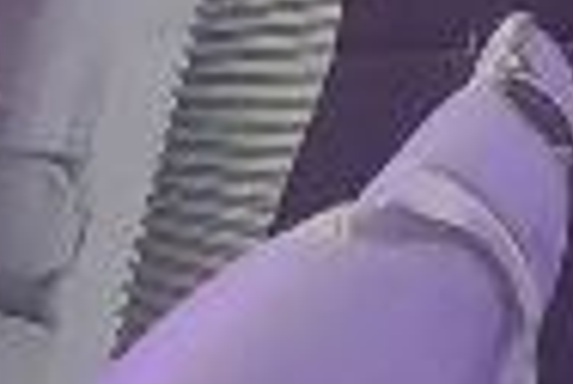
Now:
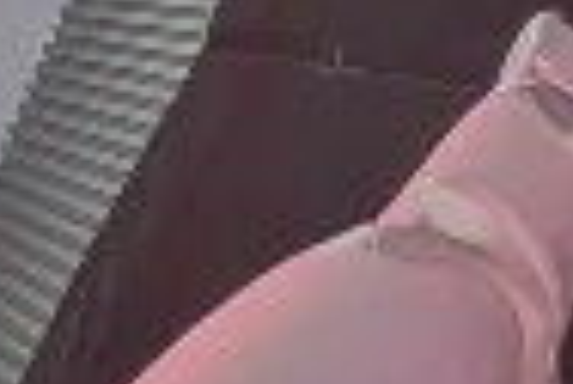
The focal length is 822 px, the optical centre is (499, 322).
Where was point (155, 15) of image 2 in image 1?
[280, 36]
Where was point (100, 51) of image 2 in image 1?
[231, 84]
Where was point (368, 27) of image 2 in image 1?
[505, 1]
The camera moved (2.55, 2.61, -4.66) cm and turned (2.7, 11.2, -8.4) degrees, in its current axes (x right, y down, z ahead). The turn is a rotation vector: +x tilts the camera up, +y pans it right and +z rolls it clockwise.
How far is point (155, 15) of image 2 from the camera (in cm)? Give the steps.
Same point in image 1: (280, 36)
Lens distortion: too large to triangulate
Estimated depth ≈ 121.9 cm
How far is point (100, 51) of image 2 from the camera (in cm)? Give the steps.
Same point in image 1: (231, 84)
Lens distortion: too large to triangulate
Estimated depth ≈ 126.3 cm
